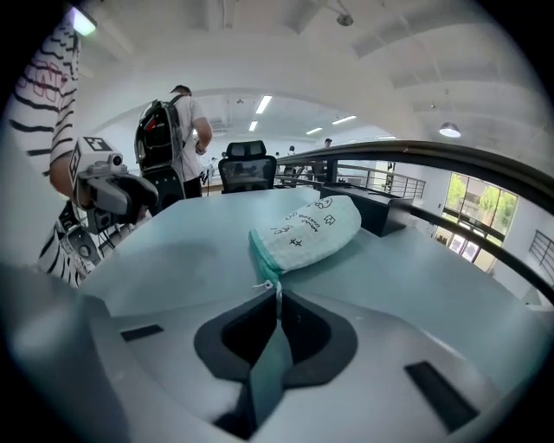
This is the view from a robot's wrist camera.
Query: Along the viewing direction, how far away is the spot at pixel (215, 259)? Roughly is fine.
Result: 21 centimeters from the camera.
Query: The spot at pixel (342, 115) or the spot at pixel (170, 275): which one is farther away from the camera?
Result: My answer is the spot at pixel (342, 115).
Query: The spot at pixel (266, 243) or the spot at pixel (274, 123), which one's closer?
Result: That's the spot at pixel (266, 243).
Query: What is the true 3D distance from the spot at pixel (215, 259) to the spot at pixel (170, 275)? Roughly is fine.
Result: The distance is about 8 centimeters.
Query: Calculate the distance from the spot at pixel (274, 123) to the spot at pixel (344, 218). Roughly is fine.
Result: About 571 centimeters, straight-line.
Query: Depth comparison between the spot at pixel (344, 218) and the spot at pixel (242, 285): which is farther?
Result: The spot at pixel (344, 218) is the more distant one.
